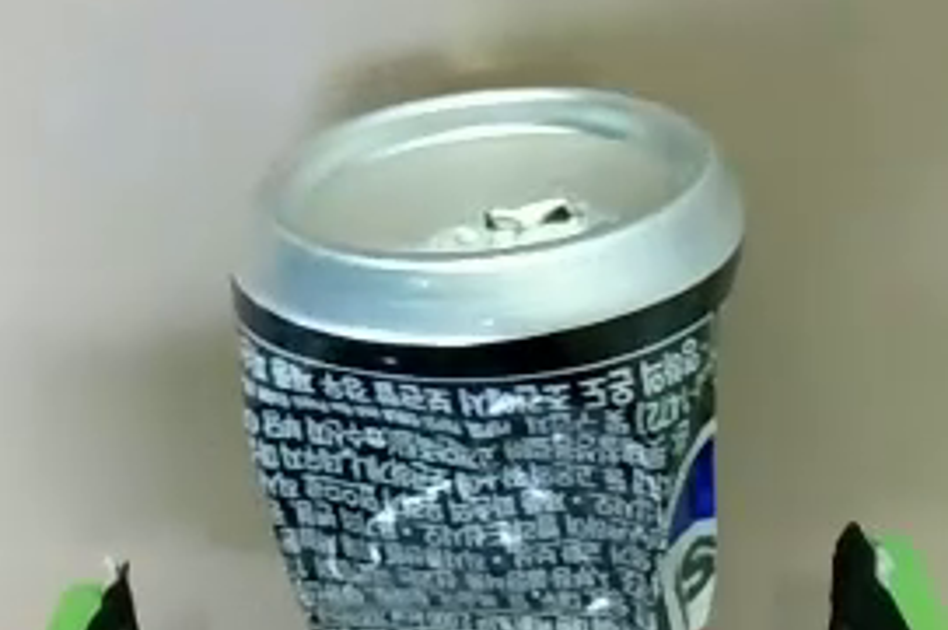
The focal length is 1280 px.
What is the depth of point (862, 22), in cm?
14.0
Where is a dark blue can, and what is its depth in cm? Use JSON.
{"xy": [491, 481], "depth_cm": 11.5}
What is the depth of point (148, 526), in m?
0.175
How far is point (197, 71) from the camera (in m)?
0.145
